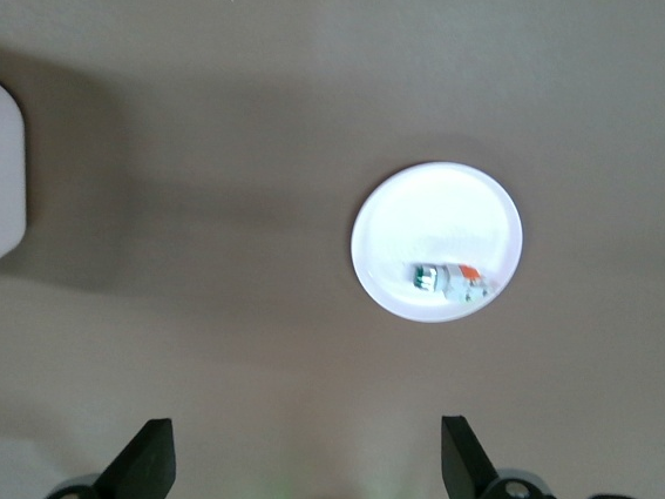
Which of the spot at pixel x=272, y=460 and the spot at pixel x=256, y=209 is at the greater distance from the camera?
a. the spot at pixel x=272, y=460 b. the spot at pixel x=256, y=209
a. the spot at pixel x=272, y=460
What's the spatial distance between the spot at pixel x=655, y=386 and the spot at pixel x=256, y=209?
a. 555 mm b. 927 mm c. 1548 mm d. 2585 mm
a. 555 mm
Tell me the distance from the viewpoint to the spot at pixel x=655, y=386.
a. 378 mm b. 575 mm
b. 575 mm
